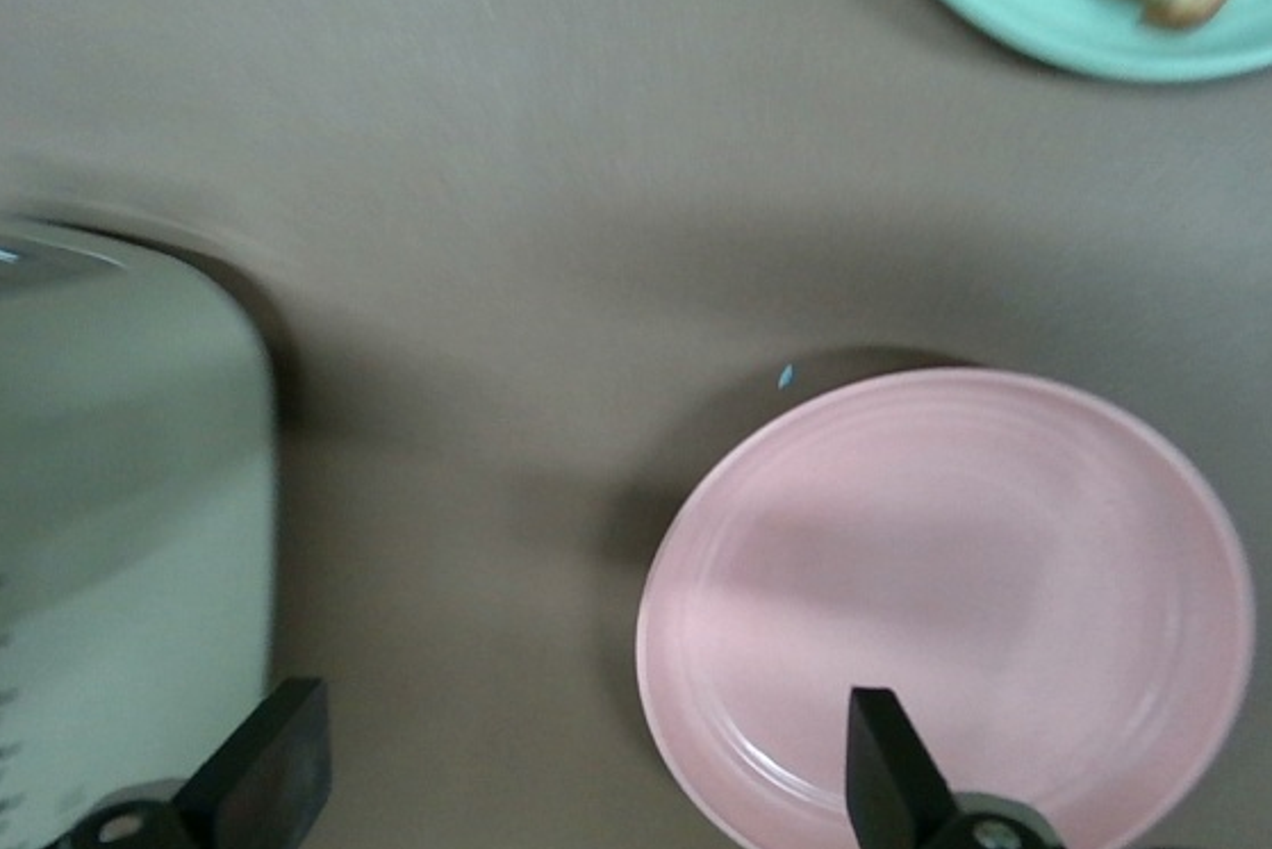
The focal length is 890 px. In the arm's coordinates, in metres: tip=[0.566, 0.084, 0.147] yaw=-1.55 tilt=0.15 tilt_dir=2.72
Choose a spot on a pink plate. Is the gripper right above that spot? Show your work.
Pink plate: pixel (943, 622)
Spot straight below the gripper: (641, 484)
Gap right in the picture ~ 0.107 m
Gap up in the picture ~ -0.053 m
Picture right, in the arm's axes = (cos(yaw), sin(yaw)) = (cos(-1.55), sin(-1.55)) = (0.021, -1.000)
Picture up, in the arm's axes = (-sin(yaw), cos(yaw)) = (1.000, 0.021)
Move = gap right * picture right + gap up * picture up = 0.107 * (0.021, -1.000) + (-0.053) * (1.000, 0.021) = (-0.051, -0.108) m
Target = tip + move = (0.566, 0.084) + (-0.051, -0.108) = (0.515, -0.024) m
Distance to move = sqrt((-0.051)**2 + (-0.108)**2) = 0.119 m
Lined up (within 0.02 m)? 0.119 >= 0.02, so no
